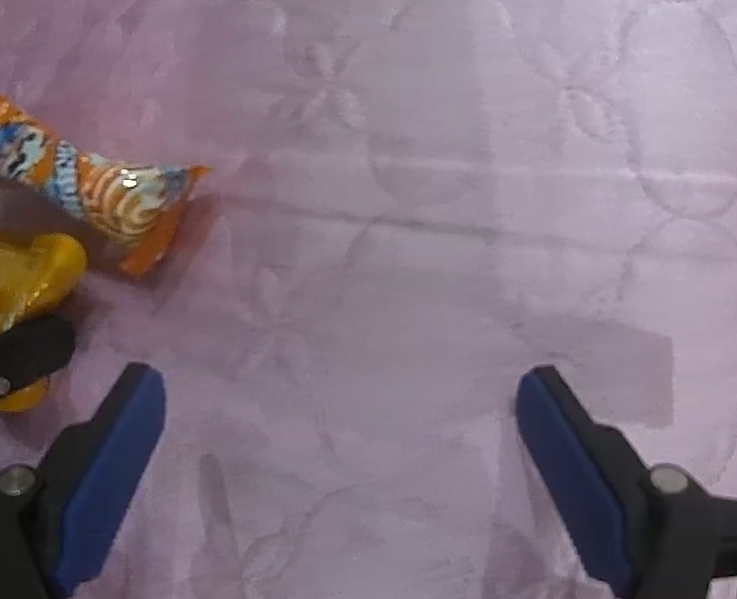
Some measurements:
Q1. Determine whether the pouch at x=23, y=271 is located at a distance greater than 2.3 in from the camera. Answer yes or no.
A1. yes

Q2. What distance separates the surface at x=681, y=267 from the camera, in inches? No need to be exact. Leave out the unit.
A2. 5

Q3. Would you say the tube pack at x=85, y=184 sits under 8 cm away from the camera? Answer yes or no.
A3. no

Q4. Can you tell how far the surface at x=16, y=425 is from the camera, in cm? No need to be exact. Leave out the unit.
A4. 15

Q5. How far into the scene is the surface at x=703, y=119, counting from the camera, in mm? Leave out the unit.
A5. 120

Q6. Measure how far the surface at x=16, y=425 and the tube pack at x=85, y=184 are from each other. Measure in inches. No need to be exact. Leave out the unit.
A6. 4

